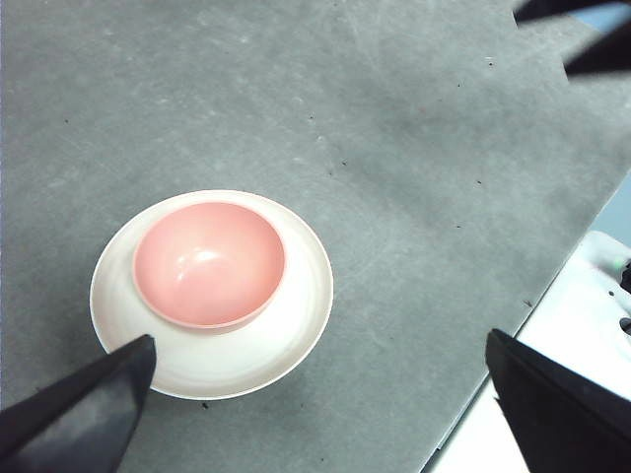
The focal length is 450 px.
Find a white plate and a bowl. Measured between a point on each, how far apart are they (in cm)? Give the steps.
White plate: pixel (202, 364), depth ~ 36.1 cm
Bowl: pixel (209, 261), depth ~ 41.5 cm
Gap across the image ~ 8.0 cm
Depth gap = 41.5 - 36.1 = 5.4 cm
Distance = sqrt(gap across the image**2 + depth gap**2) = sqrt(8.0**2 + 5.4**2) = 9.7 cm
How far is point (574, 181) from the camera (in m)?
0.568
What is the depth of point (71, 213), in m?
0.431
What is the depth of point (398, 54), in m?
0.669
